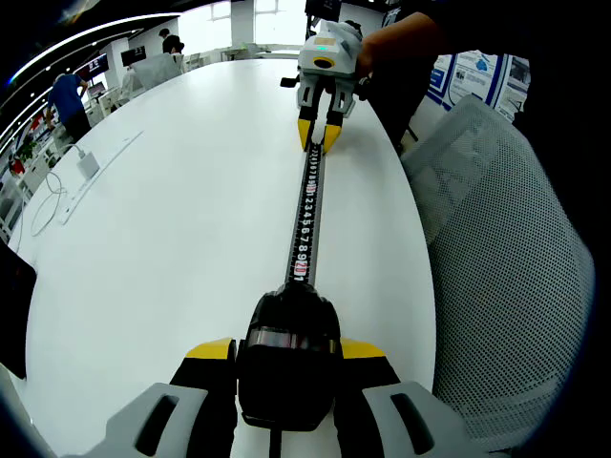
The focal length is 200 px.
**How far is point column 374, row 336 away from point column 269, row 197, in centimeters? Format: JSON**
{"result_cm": 18.2}

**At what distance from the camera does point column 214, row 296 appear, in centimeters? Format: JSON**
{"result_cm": 16.4}

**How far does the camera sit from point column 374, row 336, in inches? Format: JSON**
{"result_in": 6.1}

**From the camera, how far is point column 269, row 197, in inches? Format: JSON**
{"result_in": 9.0}

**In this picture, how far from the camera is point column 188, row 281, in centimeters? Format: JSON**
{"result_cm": 16.9}

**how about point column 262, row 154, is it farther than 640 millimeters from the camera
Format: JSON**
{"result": false}

